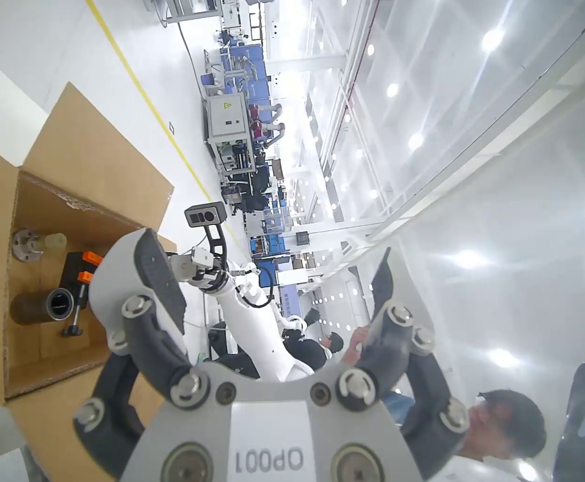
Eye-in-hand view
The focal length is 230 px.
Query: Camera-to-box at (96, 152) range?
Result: 0.30 metres.
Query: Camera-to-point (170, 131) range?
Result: 2.49 metres.
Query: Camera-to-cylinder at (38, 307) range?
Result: 0.29 metres.
